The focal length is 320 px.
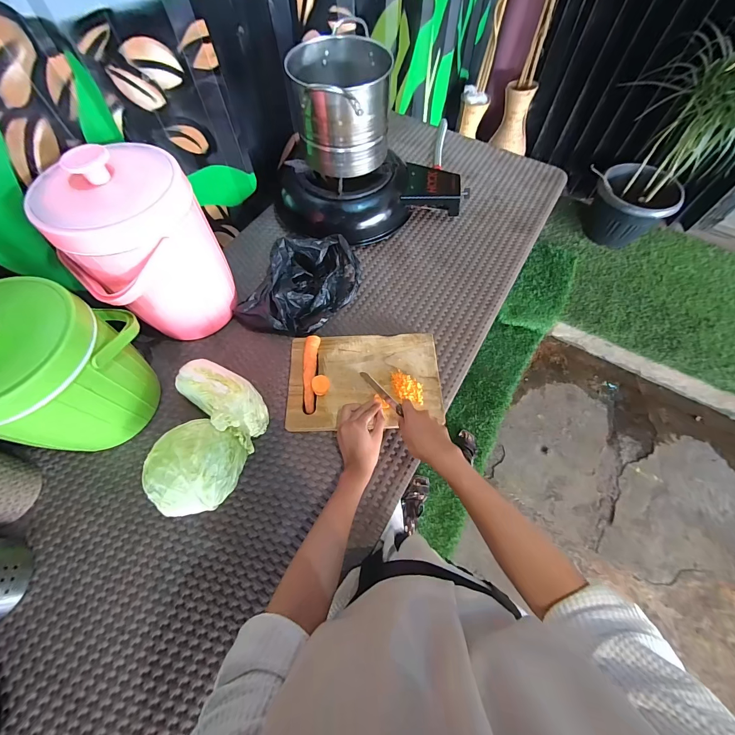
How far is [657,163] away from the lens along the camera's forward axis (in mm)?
1572

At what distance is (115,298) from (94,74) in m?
0.362

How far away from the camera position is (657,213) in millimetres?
1596

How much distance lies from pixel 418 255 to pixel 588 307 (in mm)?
1305

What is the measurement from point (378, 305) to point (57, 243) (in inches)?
21.98

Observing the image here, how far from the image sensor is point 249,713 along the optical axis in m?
0.241

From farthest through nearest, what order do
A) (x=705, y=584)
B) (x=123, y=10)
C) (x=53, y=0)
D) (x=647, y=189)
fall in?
(x=647, y=189) > (x=705, y=584) > (x=123, y=10) > (x=53, y=0)

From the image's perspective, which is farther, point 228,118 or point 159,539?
point 228,118

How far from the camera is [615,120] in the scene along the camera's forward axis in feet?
5.565

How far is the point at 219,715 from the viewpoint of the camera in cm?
24.7

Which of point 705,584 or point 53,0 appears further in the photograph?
point 705,584

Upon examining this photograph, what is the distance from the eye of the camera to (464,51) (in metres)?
1.584

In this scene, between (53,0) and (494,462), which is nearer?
(53,0)

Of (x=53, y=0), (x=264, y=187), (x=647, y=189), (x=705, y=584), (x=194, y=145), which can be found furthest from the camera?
(x=647, y=189)

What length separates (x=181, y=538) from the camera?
53.2 cm

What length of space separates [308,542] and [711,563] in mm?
1738

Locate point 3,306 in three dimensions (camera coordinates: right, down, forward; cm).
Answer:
(-49.3, -8.3, 43.4)

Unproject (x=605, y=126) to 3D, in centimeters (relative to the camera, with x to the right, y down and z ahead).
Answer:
(129.0, -130.8, 173.7)

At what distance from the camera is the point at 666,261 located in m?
1.788

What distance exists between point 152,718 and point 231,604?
0.146 metres

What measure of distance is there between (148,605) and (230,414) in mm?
307

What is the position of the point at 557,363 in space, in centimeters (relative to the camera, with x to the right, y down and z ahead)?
(99.2, -1.9, 167.2)

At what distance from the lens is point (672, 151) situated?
1486 mm
